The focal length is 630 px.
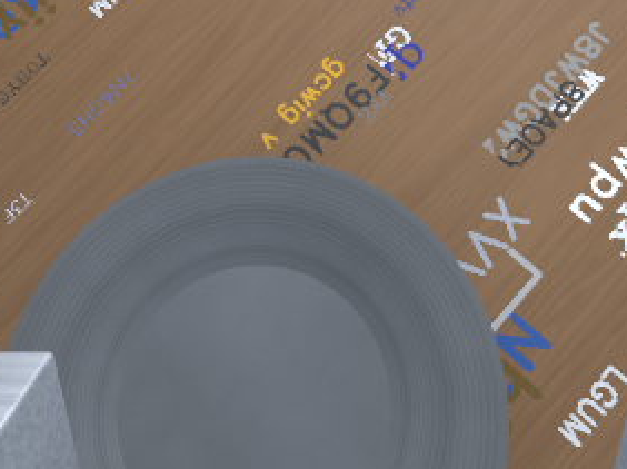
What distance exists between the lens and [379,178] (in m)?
0.225

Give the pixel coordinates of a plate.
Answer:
(270,401)

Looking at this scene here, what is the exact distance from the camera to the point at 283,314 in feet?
0.717

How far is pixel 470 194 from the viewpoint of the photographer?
21.8 cm

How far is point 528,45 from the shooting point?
0.224 metres

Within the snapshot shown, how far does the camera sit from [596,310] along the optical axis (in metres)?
0.204

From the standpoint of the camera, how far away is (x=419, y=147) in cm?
22.5

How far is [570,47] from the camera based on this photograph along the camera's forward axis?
0.221 meters

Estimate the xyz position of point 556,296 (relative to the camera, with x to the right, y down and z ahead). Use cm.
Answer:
(8.1, 2.1, 20.7)

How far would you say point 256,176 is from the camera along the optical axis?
0.217m

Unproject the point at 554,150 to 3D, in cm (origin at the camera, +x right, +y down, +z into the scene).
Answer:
(8.5, -3.0, 21.6)
